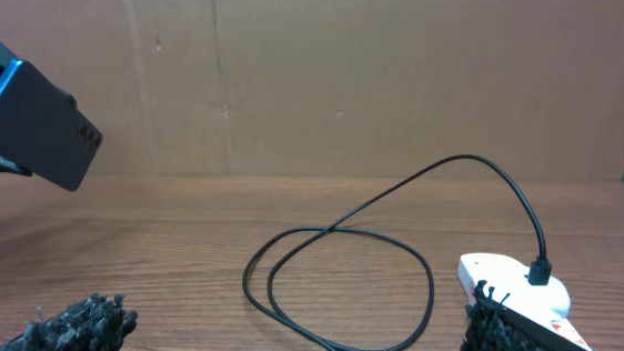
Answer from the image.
How far are the fingers' ends from the small black plug located at [539, 274], in inches?
That's about 10.8 inches.
